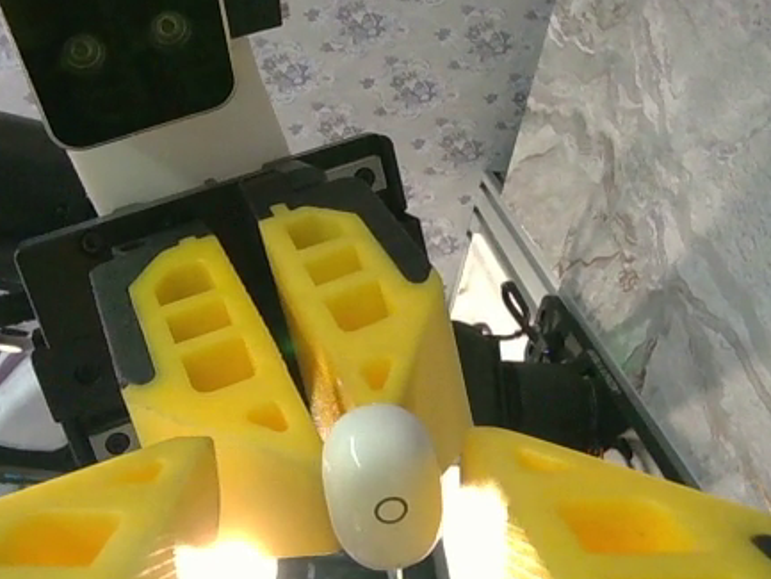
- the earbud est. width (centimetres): 1.4
